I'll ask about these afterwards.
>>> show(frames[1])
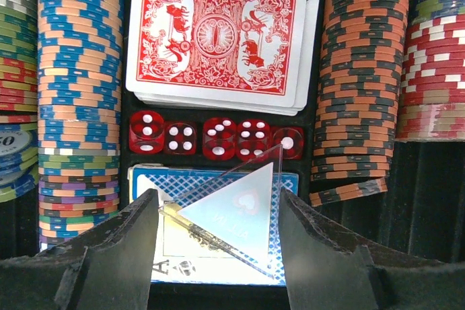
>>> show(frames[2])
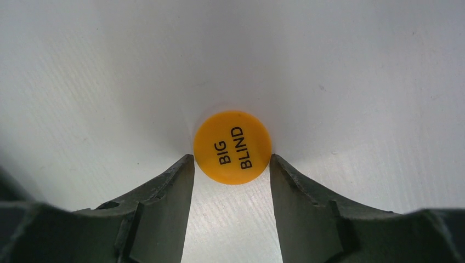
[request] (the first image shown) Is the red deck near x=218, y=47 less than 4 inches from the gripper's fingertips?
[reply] Yep.
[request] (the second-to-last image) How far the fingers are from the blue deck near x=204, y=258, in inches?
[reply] 1.5 inches.
